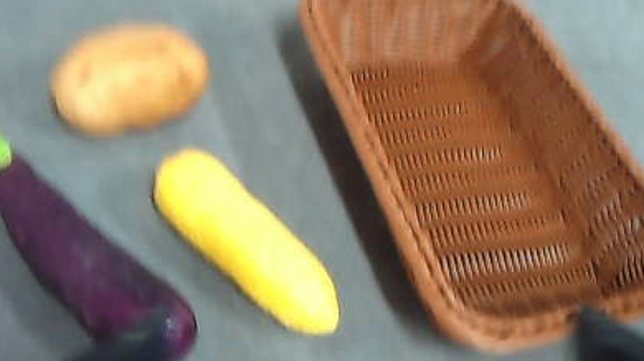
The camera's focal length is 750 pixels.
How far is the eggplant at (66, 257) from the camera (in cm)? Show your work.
True span ≈ 3.7 cm
Endpoints: (43, 284), (94, 227)
Span in pixels = sqrt((94 - 43)^2 + (284 - 227)^2) = 76 px
Distance = focal length * true span / span in pixels = 750 * 3.7 / 76 = 36.5 cm
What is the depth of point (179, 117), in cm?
49.1
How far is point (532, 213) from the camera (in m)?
0.521
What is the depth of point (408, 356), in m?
0.428
